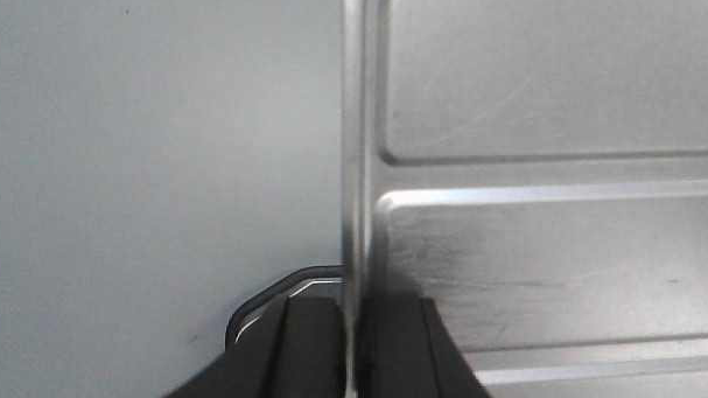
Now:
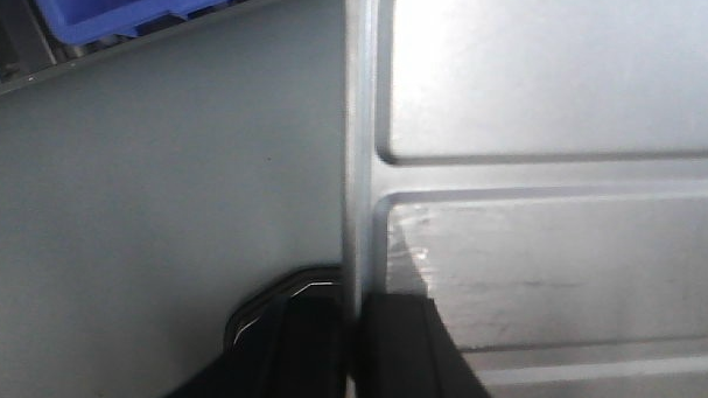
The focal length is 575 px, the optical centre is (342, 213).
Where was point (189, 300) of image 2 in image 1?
[190, 300]
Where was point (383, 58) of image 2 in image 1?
moved
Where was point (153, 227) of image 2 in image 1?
[154, 226]
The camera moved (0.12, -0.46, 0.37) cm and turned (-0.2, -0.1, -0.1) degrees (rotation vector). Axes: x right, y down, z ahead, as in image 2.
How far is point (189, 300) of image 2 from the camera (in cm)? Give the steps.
Same point in image 1: (190, 300)
Lens distortion: small
Corrected for the turn = (190, 300) rotated by (0.2, 0.1, 0.1) degrees = (191, 298)
Shift in x = 191 - 189 = 2 px, too small to triangulate
Estimated depth ~ 93.8 cm
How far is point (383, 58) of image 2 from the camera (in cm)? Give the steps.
Same point in image 1: it moved, so can't triangulate
Estimated depth ~ 10.8 cm
